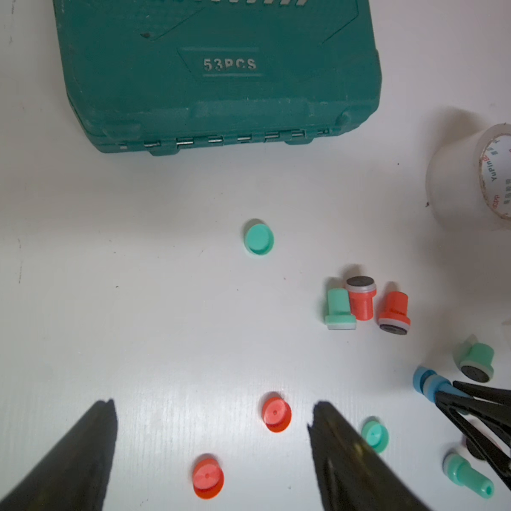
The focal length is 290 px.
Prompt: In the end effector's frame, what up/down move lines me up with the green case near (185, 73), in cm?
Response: 10.4 cm up

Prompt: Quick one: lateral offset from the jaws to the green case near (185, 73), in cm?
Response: 2.0 cm to the left

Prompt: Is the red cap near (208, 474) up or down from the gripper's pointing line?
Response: down

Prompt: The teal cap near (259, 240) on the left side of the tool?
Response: no

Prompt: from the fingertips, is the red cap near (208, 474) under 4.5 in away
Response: no

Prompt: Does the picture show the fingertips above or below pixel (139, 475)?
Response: above

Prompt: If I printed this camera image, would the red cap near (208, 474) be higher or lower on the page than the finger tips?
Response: lower

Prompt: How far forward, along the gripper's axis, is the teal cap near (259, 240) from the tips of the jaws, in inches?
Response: approx. 6.9 in

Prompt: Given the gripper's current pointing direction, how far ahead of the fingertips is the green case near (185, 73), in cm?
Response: approx. 16.5 cm

